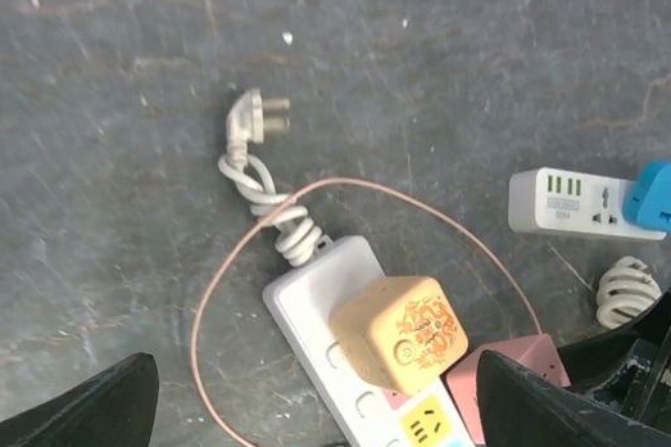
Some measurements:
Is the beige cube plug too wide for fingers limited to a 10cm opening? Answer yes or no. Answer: no
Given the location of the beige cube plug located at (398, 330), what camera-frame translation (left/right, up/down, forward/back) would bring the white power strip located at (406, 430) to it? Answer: 1.6cm left, 7.6cm up and 7.3cm back
